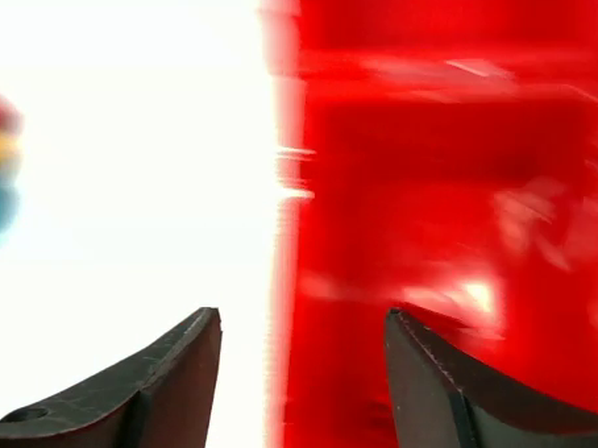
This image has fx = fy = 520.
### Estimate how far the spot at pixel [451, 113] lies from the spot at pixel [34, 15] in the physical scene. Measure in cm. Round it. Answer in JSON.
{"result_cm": 25}

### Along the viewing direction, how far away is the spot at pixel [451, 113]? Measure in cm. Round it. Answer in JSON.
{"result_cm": 20}

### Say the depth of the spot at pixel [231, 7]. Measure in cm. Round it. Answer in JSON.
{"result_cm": 29}

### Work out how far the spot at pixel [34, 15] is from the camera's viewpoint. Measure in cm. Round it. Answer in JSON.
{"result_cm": 31}

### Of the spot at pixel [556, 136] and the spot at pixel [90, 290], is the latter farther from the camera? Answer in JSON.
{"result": true}

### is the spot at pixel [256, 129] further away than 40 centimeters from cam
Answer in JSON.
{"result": false}

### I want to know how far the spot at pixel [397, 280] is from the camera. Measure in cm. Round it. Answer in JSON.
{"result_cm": 26}

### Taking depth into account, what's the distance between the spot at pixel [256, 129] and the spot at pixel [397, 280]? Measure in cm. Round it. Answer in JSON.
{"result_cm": 11}

